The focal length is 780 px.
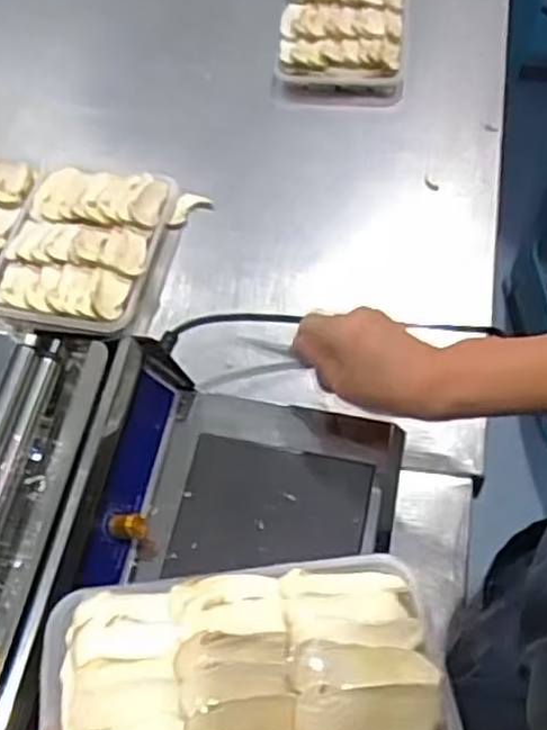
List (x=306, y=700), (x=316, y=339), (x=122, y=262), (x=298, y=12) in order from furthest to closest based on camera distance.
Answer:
(x=298, y=12) > (x=122, y=262) > (x=316, y=339) > (x=306, y=700)

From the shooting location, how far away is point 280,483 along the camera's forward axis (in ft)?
1.726

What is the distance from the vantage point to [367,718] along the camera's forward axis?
0.320 m

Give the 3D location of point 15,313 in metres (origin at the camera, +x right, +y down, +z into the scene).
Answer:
(-0.221, -0.043, 0.681)

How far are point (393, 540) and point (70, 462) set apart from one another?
0.798 ft

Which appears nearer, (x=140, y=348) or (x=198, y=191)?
(x=140, y=348)

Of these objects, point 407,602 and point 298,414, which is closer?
point 407,602

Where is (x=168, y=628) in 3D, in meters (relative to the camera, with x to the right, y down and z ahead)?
(-0.049, 0.123, 0.353)

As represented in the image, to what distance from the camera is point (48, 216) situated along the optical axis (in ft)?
2.395

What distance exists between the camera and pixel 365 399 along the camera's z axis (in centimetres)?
50.5

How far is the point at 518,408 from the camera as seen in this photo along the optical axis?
477 millimetres

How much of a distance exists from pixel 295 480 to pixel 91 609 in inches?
7.70

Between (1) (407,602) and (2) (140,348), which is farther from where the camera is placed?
(2) (140,348)

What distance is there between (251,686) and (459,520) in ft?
0.946

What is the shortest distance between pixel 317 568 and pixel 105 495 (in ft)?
0.615

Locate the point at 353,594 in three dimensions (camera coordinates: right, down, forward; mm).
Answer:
(39, 111, 368)

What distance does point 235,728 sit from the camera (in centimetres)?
31.7

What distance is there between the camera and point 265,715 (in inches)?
12.61

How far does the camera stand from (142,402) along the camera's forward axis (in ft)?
1.807

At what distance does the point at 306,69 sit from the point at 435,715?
0.677 metres

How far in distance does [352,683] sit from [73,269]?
1.535 ft

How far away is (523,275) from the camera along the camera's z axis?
1543mm

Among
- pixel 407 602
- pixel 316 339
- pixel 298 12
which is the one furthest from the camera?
pixel 298 12
